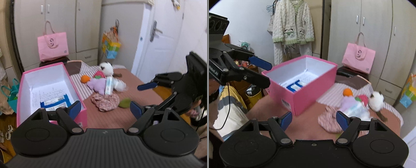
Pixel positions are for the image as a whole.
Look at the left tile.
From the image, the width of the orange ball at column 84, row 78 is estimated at 4.1 cm.
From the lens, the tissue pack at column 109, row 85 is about 40.5 cm away.
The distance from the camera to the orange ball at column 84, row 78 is 46.2 cm.
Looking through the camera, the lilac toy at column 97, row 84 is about 43.1 cm away.
